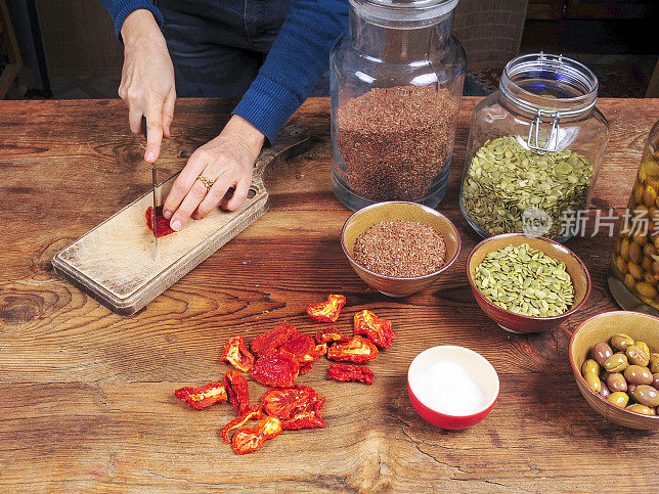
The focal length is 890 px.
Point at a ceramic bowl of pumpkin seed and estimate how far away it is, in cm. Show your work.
Position in the image: (527, 281)
Edge pixels: (467, 267), (587, 296)
Apparent size = sqrt((587 - 467)^2 + (296 - 267)^2) = 123 px
Actual size: about 13.1 cm
Distance from the camera = focal length * actual size / apparent size = 890 * 13.1 / 123 = 94.8 cm
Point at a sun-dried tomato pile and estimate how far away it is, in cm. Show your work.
Position in the image: (283, 372)
Edge pixels: (193, 407), (384, 319)
Apparent size = sqrt((384 - 193)^2 + (407 - 319)^2) = 210 px
Actual size: about 21.1 cm
Distance from the camera = focal length * actual size / apparent size = 890 * 21.1 / 210 = 89.4 cm
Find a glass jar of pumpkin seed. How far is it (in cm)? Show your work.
Position in the image: (535, 149)
Edge pixels: (509, 231), (562, 57)
Apparent size = sqrt((562 - 509)^2 + (231 - 57)^2) = 182 px
Actual size: about 20.3 cm
Distance from the camera = focal length * actual size / apparent size = 890 * 20.3 / 182 = 99.3 cm
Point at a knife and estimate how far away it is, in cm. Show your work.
Position in the image: (154, 196)
Edge pixels: (144, 117), (157, 257)
Apparent size = sqrt((157 - 144)^2 + (257 - 117)^2) = 141 px
Actual size: about 16.1 cm
Distance from the camera = focal length * actual size / apparent size = 890 * 16.1 / 141 = 101.6 cm
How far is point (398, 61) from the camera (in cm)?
100.4
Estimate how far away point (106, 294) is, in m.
0.957
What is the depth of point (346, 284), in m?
1.002
